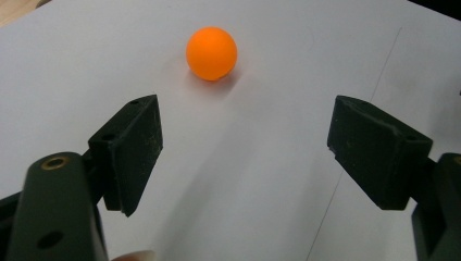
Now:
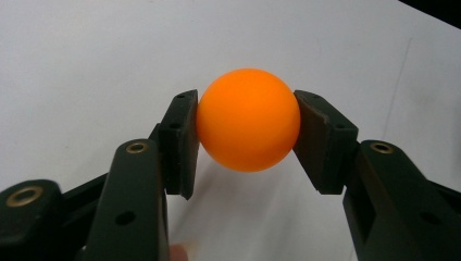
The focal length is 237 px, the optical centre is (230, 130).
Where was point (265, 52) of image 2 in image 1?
[263, 45]
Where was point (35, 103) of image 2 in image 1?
[82, 89]
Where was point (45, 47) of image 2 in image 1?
[87, 47]
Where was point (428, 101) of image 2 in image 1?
[411, 84]
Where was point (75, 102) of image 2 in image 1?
[111, 88]
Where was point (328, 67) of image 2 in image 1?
[318, 57]
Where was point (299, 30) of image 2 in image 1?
[294, 26]
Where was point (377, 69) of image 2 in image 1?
[364, 57]
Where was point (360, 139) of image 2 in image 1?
hidden
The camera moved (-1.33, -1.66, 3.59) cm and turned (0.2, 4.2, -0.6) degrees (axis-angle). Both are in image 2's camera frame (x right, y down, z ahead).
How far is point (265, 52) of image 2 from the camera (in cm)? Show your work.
Same point in image 1: (263, 45)
Lens distortion: small
With the camera's turn undone = (263, 45) rotated by (-0.2, -4.2, 0.6) degrees = (246, 47)
Parallax in x = 246 − 265 = -19 px
Pixels from centre = 246 − 230 = 16 px
Depth = (focal length × move right − pixels from centre × move ahead) ÷ parallax = (237 × (-1.33) − 16 × 3.59) ÷ (-19) = (-315.21 − 57.44) ÷ (-19) = -372.65 ÷ (-19) = 19.6 cm
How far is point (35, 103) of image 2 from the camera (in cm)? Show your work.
Same point in image 1: (82, 89)
Lens distortion: small
With the camera's turn undone = (82, 89) rotated by (-0.2, -4.2, 0.6) degrees = (57, 86)
Parallax in x = 57 − 35 = 22 px
Pixels from centre = 57 − 230 = -173 px
Depth = (focal length × move right − pixels from centre × move ahead) ÷ parallax = (237 × (-1.33) − (-173) × 3.59) ÷ 22 = (-315.21 − (-621.07)) ÷ 22 = 305.86 ÷ 22 = 13.9 cm
